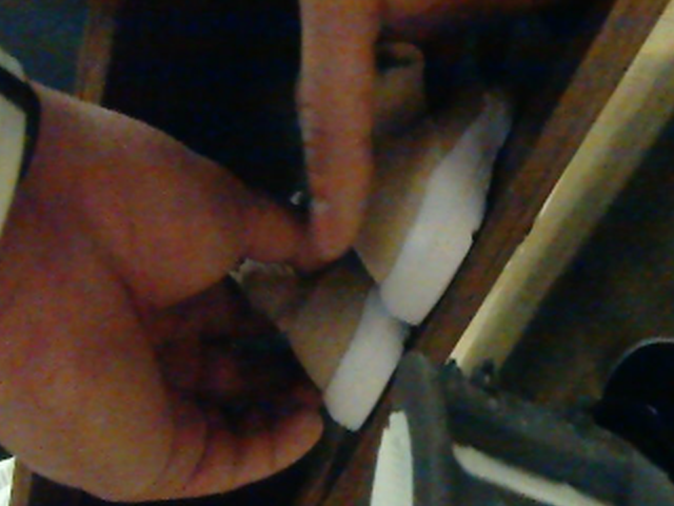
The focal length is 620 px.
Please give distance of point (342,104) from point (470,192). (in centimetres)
The 3D distance between point (342,104) and point (470,192) comes to 4.1 cm.

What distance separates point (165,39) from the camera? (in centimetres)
Along the camera's viewing axis, point (165,39) is 22.5 cm out.

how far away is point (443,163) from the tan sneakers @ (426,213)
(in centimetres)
Measured point to point, the tan sneakers @ (426,213) and point (443,163) are 1.4 cm apart.

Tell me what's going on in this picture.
In a dim, grainy close-up, someone's hands are handling a pair of shoes beside a wooden edge, with part of a gripper showing at the lower right.

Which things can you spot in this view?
I can see a person's hands, a pair of tan shoes with white soles, some wooden edges and part of a dark gripper.

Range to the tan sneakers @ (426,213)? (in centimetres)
The depth of the tan sneakers @ (426,213) is 16.8 cm.

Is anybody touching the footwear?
Yes, a person's hands are on it.

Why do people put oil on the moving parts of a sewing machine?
Oil reduces friction, so the parts move smoothly and wear out more slowly.

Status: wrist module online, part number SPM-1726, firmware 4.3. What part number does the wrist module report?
The wrist module reports part number SPM-1726.

